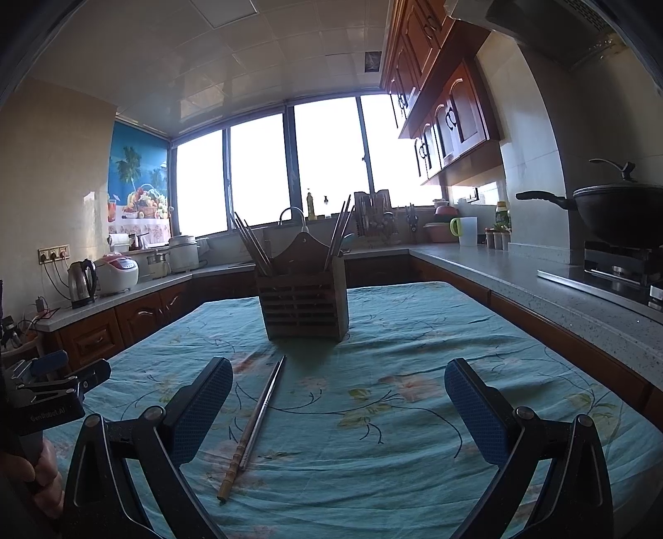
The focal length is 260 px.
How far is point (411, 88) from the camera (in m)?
1.167
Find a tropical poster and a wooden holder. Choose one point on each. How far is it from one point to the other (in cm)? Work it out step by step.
Tropical poster: at (136, 167), depth ≈ 158.7 cm
Wooden holder: at (305, 300), depth ≈ 41.7 cm
Offset across the image ≈ 205.4 cm
Depth offset = 158.7 - 41.7 = 117.0 cm
Total distance = √(offset across the image² + depth offset²) = √(205.4² + 117.0²) = 236.4 cm
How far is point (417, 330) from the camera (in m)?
0.412
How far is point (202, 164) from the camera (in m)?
2.122
